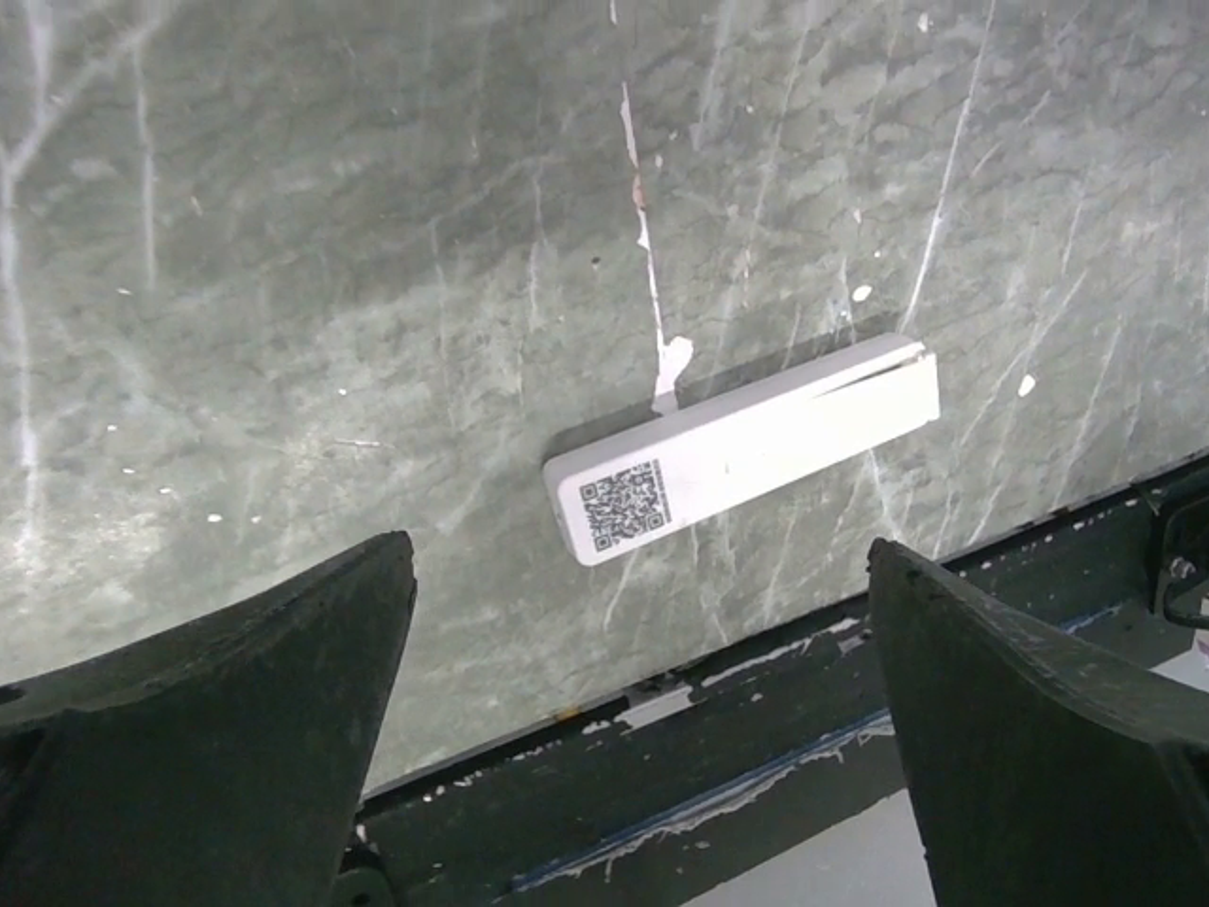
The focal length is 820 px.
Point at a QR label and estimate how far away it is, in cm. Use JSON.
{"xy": [624, 499], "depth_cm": 27.3}
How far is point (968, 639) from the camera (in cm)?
10.0
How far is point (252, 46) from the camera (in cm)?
20.7
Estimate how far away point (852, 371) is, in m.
0.294
